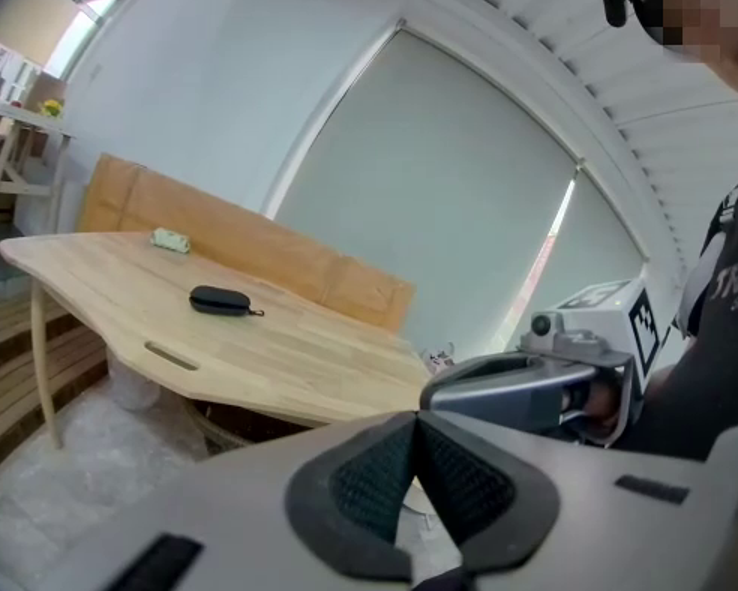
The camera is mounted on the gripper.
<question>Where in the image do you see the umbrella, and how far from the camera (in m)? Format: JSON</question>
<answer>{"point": null, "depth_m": null}</answer>
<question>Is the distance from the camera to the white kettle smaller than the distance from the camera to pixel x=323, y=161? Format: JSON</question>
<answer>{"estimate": null}</answer>
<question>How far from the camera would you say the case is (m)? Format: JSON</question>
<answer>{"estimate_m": 0.548}</answer>
